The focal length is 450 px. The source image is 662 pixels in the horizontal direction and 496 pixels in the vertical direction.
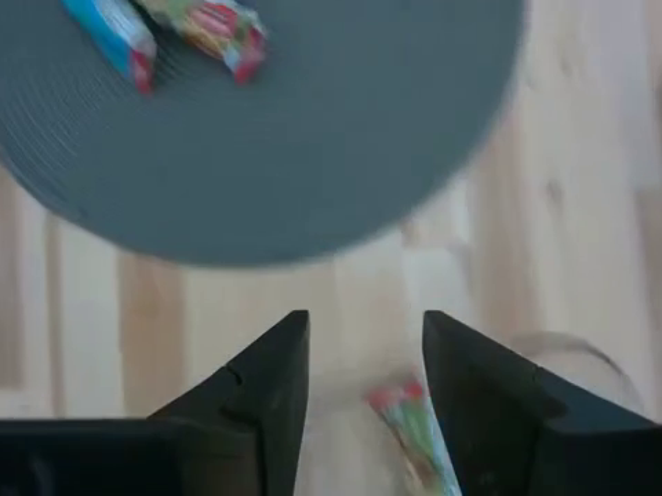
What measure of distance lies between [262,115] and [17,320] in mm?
204

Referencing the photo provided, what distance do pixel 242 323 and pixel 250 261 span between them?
4.0cm

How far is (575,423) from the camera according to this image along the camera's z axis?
0.187 feet

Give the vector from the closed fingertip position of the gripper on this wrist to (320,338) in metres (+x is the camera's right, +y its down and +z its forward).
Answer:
(-0.016, 0.038, 0.173)

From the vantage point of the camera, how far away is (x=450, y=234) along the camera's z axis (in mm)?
292

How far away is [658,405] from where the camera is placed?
0.288m

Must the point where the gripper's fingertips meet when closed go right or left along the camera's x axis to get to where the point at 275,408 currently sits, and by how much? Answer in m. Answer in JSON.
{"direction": "left", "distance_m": 0.017}

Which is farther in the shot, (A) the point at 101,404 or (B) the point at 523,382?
(A) the point at 101,404

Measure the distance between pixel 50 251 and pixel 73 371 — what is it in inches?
3.06

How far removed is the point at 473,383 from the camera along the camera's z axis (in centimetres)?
7.7

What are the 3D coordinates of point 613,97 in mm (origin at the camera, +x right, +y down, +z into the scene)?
(190, -102, 302)

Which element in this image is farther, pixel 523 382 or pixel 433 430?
pixel 433 430

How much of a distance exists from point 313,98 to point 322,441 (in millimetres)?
219

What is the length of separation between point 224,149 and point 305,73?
73 millimetres

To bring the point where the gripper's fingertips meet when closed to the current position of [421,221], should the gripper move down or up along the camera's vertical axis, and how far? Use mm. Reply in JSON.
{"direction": "up", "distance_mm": 36}

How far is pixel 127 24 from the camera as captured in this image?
0.269 meters

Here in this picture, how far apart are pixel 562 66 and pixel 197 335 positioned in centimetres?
29.9

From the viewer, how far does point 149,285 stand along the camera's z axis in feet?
0.926

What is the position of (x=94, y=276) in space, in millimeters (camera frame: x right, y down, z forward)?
(-151, 18, 282)

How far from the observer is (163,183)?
0.286 m

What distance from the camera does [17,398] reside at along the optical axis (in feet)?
0.899

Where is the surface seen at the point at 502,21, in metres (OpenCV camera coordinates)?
(0.115, -0.153, 0.301)

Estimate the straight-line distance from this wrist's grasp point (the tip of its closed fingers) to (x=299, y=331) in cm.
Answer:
2.3

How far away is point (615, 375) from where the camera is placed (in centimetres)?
28.9

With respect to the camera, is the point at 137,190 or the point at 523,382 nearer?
the point at 523,382
